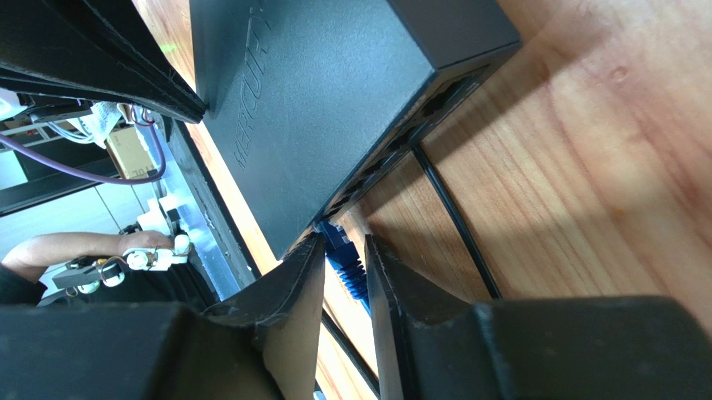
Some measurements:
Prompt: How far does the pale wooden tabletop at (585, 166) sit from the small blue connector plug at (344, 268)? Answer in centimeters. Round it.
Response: The distance is about 9 cm.

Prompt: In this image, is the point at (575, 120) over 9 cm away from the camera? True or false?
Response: False.

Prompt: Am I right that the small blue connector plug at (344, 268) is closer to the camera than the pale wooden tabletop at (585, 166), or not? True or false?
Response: False.

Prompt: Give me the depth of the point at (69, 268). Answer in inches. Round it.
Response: Close to 32 in.

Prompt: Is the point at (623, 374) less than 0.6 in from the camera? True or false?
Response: False.

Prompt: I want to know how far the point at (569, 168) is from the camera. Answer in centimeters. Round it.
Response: Its depth is about 7 cm.

